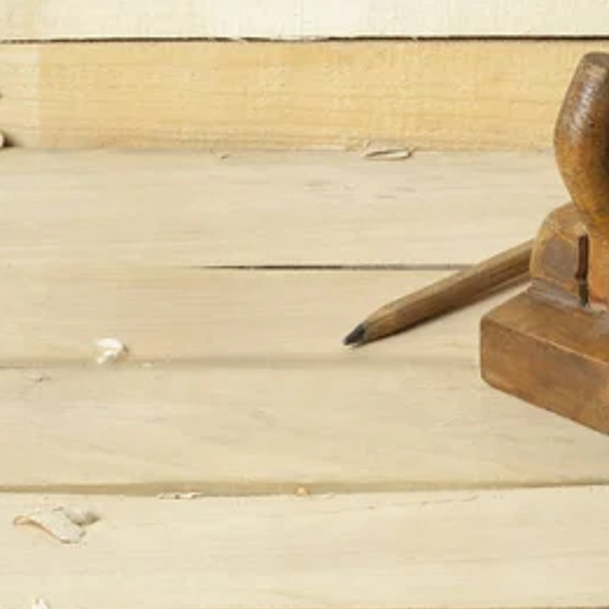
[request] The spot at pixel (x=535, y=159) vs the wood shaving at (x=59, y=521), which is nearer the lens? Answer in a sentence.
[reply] Comparing the spot at pixel (x=535, y=159) with the wood shaving at (x=59, y=521), the nearer to the camera is the wood shaving at (x=59, y=521).
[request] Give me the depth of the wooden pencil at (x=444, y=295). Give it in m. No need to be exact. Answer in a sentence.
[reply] Seen from the camera, the wooden pencil at (x=444, y=295) lies at a depth of 1.40 m.
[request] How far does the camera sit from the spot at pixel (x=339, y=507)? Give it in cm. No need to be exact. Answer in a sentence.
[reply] The distance from the camera to the spot at pixel (x=339, y=507) is 125 cm.
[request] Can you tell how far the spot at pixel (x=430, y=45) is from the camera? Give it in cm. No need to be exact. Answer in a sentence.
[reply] Seen from the camera, the spot at pixel (x=430, y=45) lies at a depth of 156 cm.
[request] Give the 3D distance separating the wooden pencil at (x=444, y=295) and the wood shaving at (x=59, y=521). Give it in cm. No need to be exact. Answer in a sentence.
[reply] The estimated distance from the wood shaving at (x=59, y=521) to the wooden pencil at (x=444, y=295) is 24 cm.
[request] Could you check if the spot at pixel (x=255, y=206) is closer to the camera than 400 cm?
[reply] Yes.
